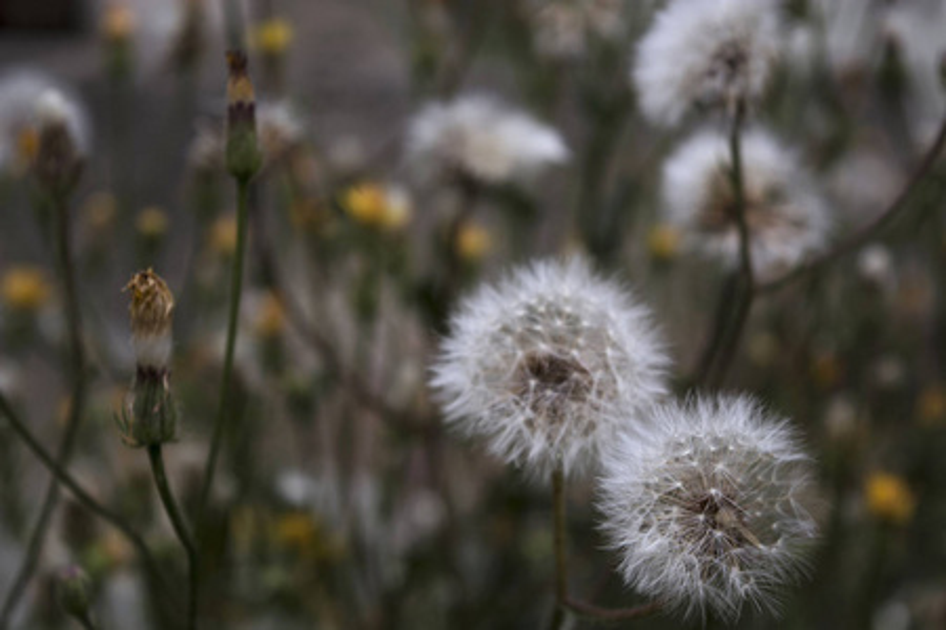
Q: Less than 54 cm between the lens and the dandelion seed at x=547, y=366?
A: Yep.
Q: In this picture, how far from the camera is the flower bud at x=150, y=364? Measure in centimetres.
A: 26.0
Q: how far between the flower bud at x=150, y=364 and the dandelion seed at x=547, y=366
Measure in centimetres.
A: 6.7
